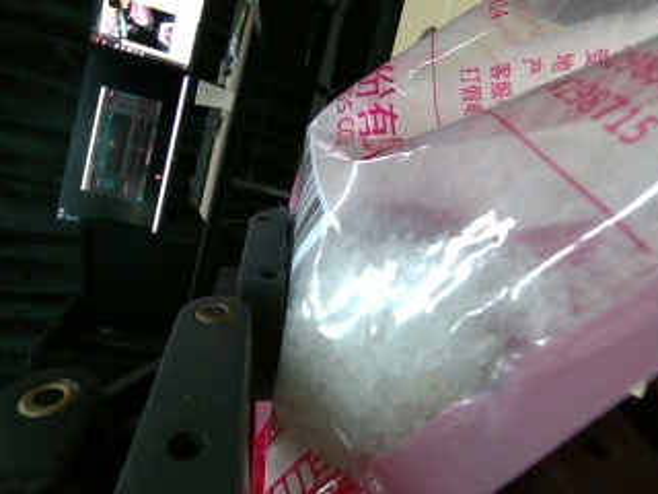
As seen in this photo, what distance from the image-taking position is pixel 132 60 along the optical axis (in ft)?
5.310

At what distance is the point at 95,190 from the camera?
64.97 inches

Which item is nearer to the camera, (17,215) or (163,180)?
(163,180)

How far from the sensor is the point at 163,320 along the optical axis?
1.957 metres

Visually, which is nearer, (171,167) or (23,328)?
(171,167)

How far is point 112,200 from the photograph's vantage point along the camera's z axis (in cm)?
167.3

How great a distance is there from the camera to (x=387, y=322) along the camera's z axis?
7.3 centimetres

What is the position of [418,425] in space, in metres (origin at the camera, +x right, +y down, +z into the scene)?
(0.014, 0.027, 0.069)

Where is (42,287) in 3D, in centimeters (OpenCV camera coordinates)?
(-137.7, 19.2, 205.2)

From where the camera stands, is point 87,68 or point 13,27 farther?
point 13,27

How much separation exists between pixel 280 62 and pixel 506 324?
120.9 cm

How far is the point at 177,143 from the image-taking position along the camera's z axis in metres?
1.712

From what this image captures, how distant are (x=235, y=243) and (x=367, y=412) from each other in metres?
1.821

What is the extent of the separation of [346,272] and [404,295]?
11mm

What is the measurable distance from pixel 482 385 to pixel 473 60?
0.092 m

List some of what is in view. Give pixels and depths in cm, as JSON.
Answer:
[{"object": "lit monitor", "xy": [122, 145], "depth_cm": 165.0}]

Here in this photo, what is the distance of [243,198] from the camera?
1.828 metres

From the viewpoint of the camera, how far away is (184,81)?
1.674 m
